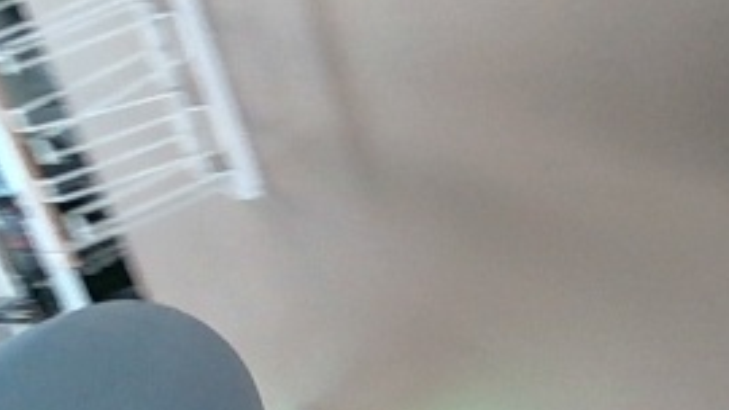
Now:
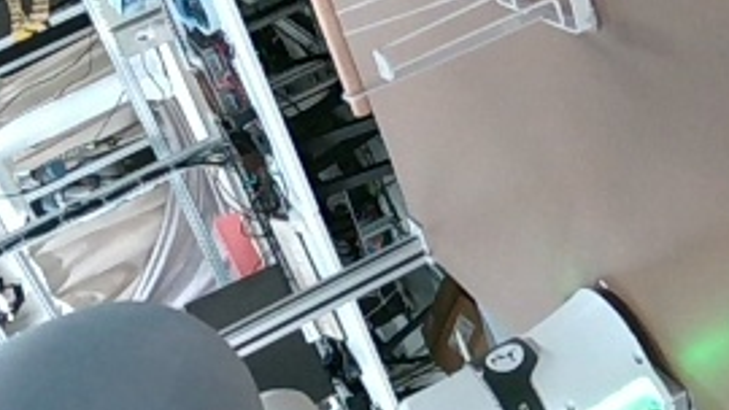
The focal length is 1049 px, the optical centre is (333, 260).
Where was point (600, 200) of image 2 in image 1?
[293, 340]
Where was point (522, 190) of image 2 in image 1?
[245, 334]
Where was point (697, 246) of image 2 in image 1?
[356, 375]
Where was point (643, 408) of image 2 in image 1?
out of view
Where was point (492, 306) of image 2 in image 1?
out of view
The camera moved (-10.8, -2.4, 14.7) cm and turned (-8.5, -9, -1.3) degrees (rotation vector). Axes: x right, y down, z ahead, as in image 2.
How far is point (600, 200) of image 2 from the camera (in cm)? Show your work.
Match in image 1: (293, 340)
Lens distortion: small
Corrected for the turn = (293, 340) rotated by (8.5, 9, 1.3) degrees = (459, 185)
Shift in x = 459 − 600 = -141 px
Pixels from centre = 459 − 333 = 126 px
Depth = (focal length × move right − pixels from centre × move ahead) / shift = (1049 × (-10.8) − 126 × 14.7) / (-141) = (-11329.2 − 1852.2) / (-141) = -13181.4 / (-141) = 93.5 cm
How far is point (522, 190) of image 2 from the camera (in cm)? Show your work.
Match in image 1: (245, 334)
Lens distortion: small
Corrected for the turn = (245, 334) rotated by (8.5, 9, 1.3) degrees = (411, 178)
Shift in x = 411 − 522 = -111 px
Pixels from centre = 411 − 333 = 78 px
Depth = (focal length × move right − pixels from centre × move ahead) / shift = (1049 × (-10.8) − 78 × 14.7) / (-111) = (-11329.2 − 1146.6) / (-111) = -12475.8 / (-111) = 112.4 cm
